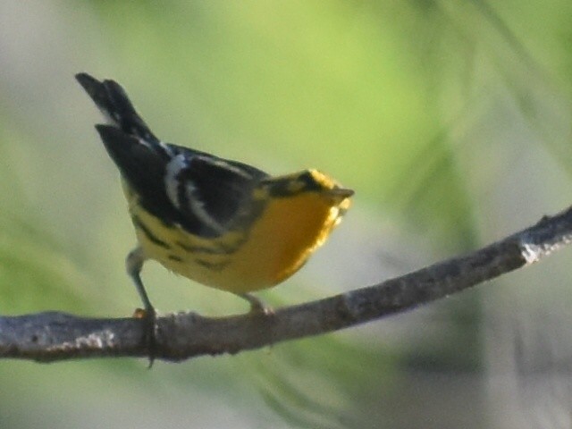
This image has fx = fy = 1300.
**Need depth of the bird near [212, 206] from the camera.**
That's 430 millimeters.

